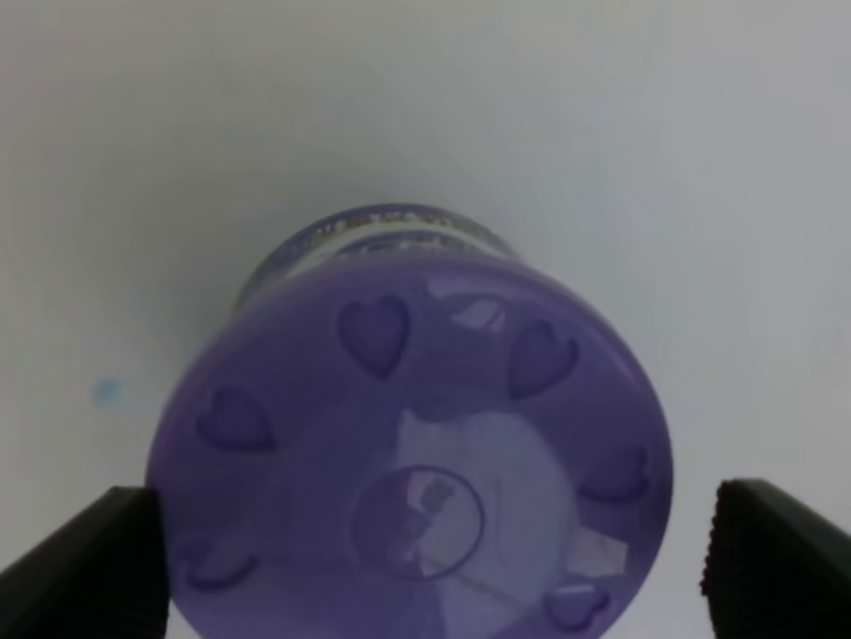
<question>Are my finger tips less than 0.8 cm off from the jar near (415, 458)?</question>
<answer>no</answer>
